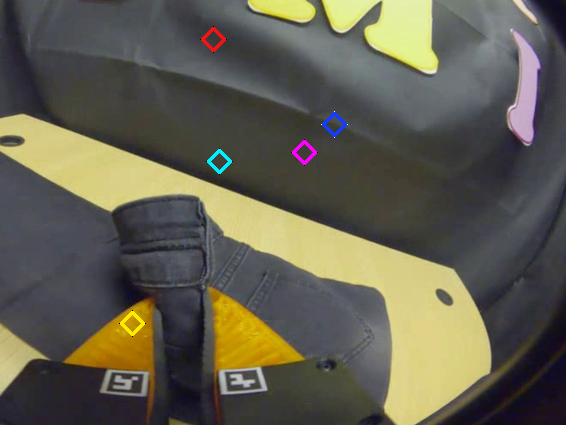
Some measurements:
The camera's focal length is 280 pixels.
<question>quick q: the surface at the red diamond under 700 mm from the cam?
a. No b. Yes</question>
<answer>b. Yes</answer>
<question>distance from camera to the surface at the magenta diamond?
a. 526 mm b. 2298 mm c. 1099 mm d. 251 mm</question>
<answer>a. 526 mm</answer>
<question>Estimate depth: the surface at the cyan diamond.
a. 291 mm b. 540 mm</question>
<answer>b. 540 mm</answer>
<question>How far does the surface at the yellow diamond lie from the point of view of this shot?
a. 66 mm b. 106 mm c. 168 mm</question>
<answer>b. 106 mm</answer>
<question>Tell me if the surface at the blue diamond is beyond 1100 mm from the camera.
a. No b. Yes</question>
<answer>a. No</answer>
